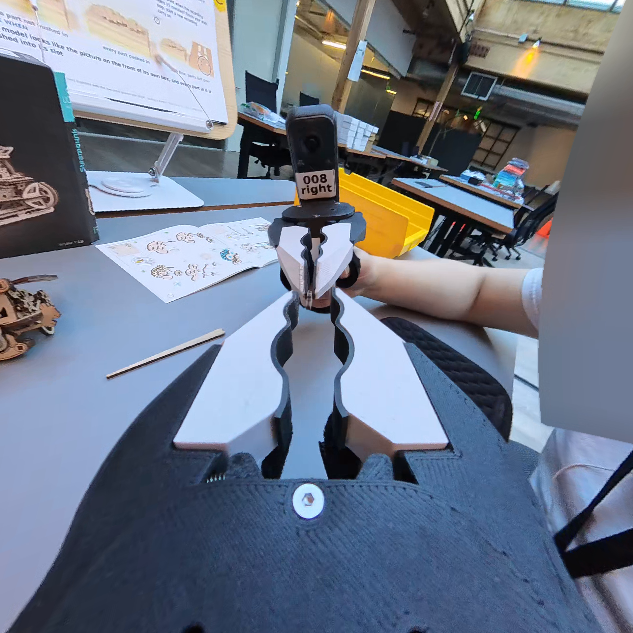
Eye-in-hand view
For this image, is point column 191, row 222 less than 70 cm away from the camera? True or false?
true
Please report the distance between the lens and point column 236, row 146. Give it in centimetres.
Around 458.1 cm.
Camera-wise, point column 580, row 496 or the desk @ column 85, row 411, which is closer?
The nearer one is the desk @ column 85, row 411.
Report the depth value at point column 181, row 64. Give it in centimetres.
About 39.1 cm from the camera.
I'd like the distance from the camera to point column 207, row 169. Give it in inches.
Close to 133.1 in.
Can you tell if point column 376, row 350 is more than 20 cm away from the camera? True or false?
false
